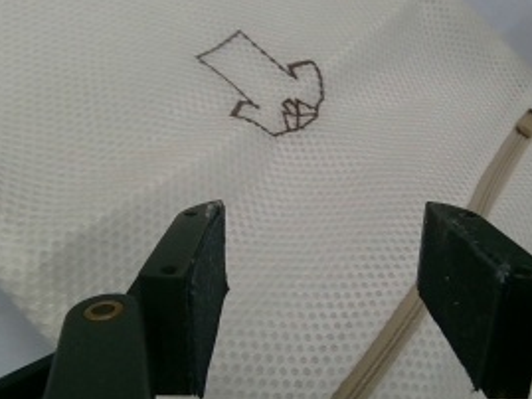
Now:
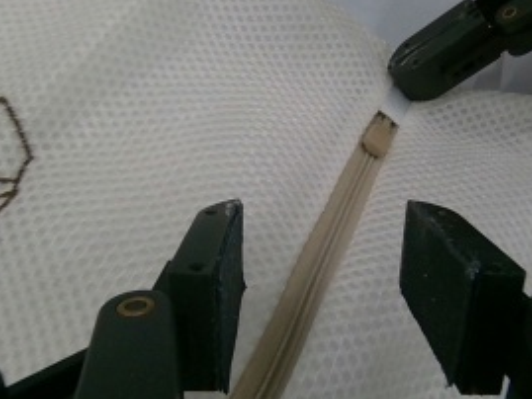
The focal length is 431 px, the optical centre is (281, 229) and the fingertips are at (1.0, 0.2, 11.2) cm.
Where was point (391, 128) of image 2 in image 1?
out of view
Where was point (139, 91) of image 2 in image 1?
[384, 76]
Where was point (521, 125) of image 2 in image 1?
out of view
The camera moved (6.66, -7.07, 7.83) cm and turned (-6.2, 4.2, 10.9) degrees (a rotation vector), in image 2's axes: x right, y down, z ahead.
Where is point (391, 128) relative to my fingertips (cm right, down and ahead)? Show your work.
In image 1: out of view, so can't triangulate
Depth by eye ≈ 18.5 cm
Right of the camera = (x - centre x) · depth / focal length = (391 - 281) · 18.5 / 431 = 4.7 cm
Down from the camera = (y - centre y) · depth / focal length = (128 - 229) · 18.5 / 431 = -4.3 cm
Offset = (right, down, depth) - fingertips = (4.7, -4.3, 18.5) - (1.0, 0.2, 11.2) = (3.7, -4.5, 7.3) cm
Between the fingers? no
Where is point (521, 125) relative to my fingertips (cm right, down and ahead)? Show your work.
In image 1: out of view, so can't triangulate
Depth by eye ≈ 18.8 cm
Right of the camera = (x - centre x) · depth / focal length = (521 - 281) · 18.8 / 431 = 10.5 cm
Down from the camera = (y - centre y) · depth / focal length = (125 - 229) · 18.8 / 431 = -4.5 cm
Offset = (right, down, depth) - fingertips = (10.5, -4.5, 18.8) - (1.0, 0.2, 11.2) = (9.5, -4.7, 7.6) cm
Between the fingers? no
